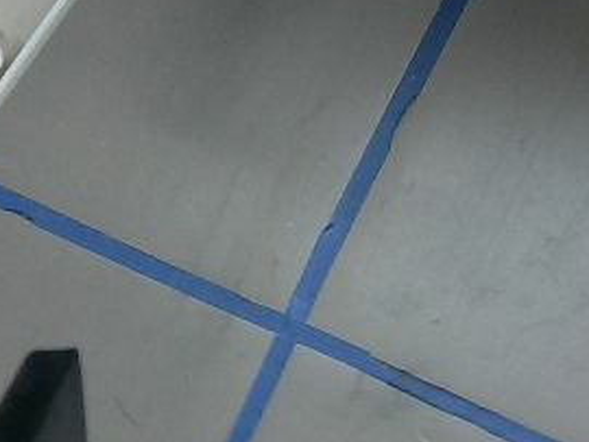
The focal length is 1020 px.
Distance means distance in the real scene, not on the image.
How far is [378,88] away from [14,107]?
0.156 metres

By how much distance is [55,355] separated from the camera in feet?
0.462

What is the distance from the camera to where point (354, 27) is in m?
0.420

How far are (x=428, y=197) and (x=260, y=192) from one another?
0.072 metres

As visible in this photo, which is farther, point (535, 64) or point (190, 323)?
point (190, 323)

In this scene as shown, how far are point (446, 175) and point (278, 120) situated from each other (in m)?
0.076

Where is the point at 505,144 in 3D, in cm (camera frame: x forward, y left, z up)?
(43.2, -9.0, 3.3)

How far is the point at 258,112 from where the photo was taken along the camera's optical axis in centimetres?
43.2

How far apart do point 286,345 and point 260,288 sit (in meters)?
0.029

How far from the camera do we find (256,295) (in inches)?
17.97

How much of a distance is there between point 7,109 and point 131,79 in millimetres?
55

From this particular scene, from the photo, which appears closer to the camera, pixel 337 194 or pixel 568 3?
pixel 568 3

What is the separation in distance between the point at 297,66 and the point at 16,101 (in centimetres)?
12.1

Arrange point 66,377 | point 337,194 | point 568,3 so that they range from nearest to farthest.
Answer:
point 66,377 → point 568,3 → point 337,194

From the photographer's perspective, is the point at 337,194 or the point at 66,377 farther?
the point at 337,194

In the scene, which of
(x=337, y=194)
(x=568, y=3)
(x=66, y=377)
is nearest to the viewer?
(x=66, y=377)

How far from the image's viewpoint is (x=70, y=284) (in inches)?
18.05

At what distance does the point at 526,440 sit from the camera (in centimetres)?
47.2

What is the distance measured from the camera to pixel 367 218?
17.49 inches

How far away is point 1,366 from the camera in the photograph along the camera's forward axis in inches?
18.55

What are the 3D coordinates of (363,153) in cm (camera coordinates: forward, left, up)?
(43.6, -2.9, 2.9)

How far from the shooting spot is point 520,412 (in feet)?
1.535

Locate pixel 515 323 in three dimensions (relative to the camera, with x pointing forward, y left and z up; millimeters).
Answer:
(456, -98, -45)
